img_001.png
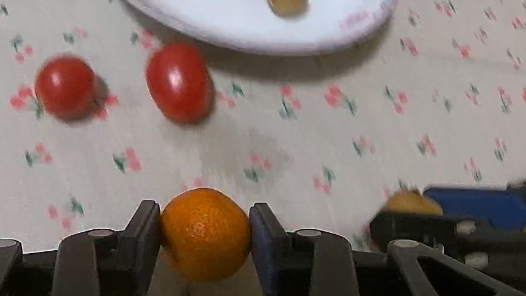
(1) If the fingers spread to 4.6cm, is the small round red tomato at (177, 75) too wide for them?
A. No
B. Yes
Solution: A.
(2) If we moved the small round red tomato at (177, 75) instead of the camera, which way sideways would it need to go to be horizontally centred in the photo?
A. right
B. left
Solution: A.
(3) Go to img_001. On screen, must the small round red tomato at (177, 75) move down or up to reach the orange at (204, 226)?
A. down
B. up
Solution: A.
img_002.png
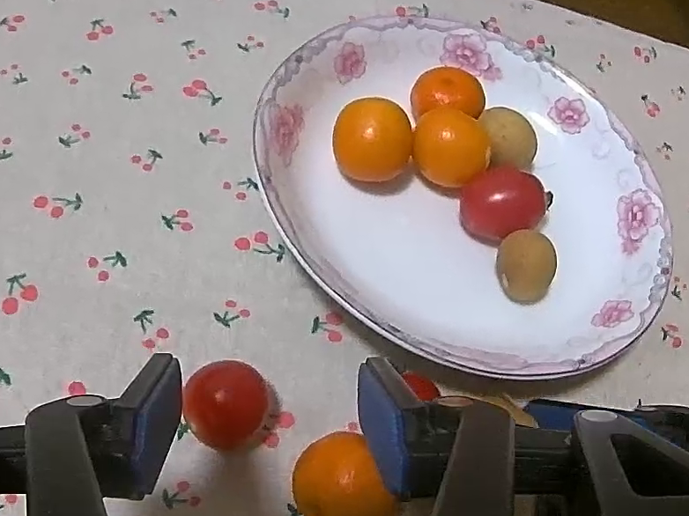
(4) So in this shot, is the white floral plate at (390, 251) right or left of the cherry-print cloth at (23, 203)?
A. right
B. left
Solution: A.
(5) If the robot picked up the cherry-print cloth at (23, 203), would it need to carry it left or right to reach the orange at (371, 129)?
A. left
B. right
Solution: B.
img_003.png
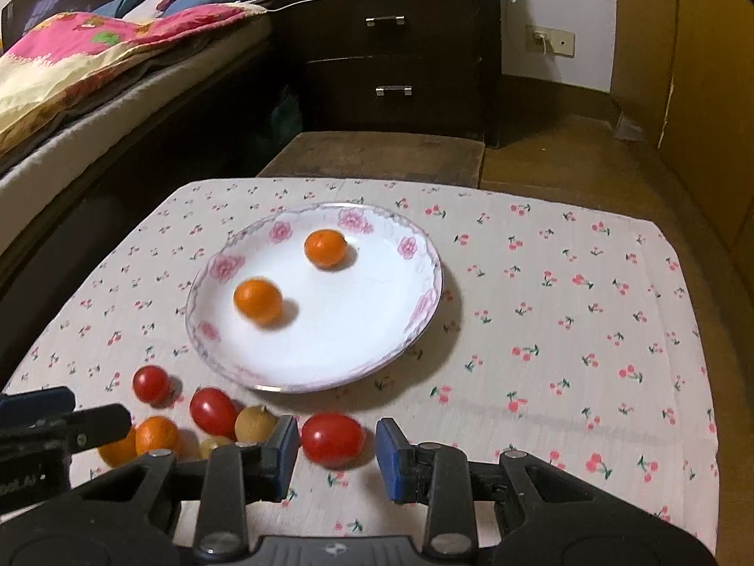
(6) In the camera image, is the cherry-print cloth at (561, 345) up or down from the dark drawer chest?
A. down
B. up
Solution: A.
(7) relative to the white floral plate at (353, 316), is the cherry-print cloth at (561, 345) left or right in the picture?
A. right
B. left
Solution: A.
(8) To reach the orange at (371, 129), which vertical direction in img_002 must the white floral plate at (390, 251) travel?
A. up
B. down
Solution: A.
